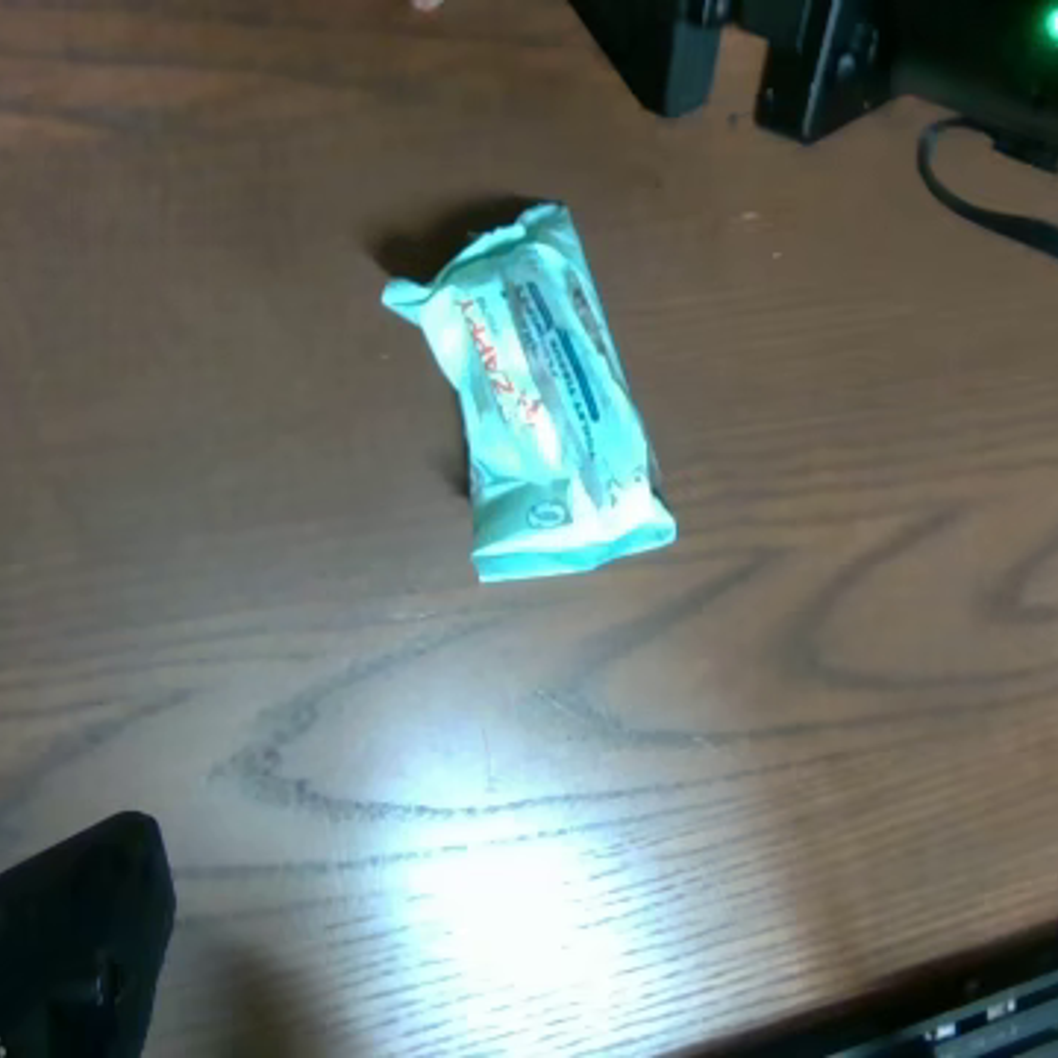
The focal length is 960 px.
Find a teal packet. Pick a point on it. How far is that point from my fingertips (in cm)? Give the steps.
Where the fingertips would meet: at (607, 869), depth ≈ 9.5 cm
Teal packet: at (506, 312), depth ≈ 30.0 cm
Forward = object depth − fingertip depth = 30.0 − 9.5 = 20.5 cm
Right of the fingertips ≈ -3.3 cm
Down from the fingertips ≈ -10.2 cm
Total distance = √(forward² + right² + down²) = √(20.5² + (-3.3)² + (-10.2)²) = 23.1 cm
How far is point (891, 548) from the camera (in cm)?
39.2
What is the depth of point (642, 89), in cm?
20.7
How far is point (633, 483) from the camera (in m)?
0.315
